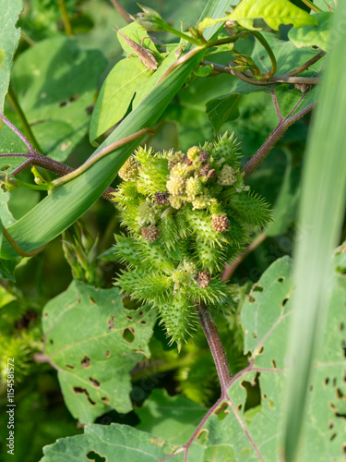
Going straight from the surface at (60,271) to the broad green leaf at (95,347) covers 96 mm.
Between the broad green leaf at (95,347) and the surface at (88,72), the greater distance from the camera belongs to the surface at (88,72).
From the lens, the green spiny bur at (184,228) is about 232 mm away.
